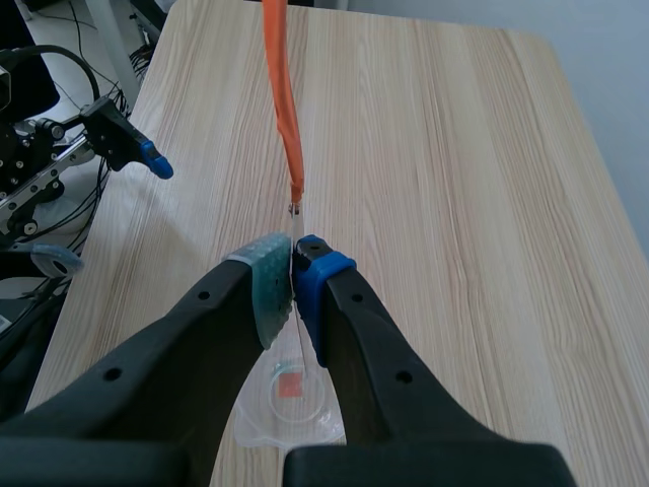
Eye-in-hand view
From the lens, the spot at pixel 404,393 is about 6 cm away.
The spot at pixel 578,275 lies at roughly 43 cm from the camera.
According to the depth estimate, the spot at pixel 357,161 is 48 cm from the camera.
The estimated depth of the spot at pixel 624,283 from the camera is 44 cm.
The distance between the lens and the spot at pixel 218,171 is 45 cm.
